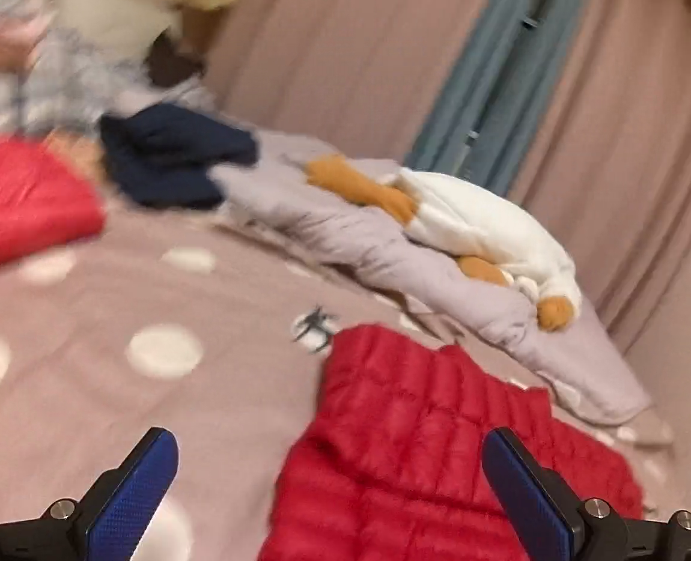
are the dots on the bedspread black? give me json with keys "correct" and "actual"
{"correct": false, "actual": "the dots are white"}
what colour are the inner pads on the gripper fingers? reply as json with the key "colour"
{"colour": "blue"}
which one is more distant the white plush goose at (486, 225) or the spot at (345, 465)
I'd go with the white plush goose at (486, 225).
Is the polka-dot bedspread at (53, 393) set back farther from the camera than the navy garment at (173, 159)?
no
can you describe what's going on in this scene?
it's a slightly blurry, tilted view of a bed with a spotted cover, with a red quilted item lying in front and another red item at the left edge. a dark piece of fabric, a rumpled pale purple cover and a white and orange plush toy are further back, with curtains behind them. two gripper fingers stick up at the bottom of the frame.
